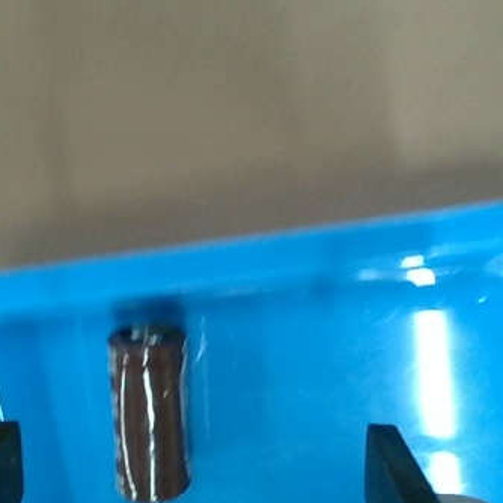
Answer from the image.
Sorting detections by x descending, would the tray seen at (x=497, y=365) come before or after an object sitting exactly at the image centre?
before
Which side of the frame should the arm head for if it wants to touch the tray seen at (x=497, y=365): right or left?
right
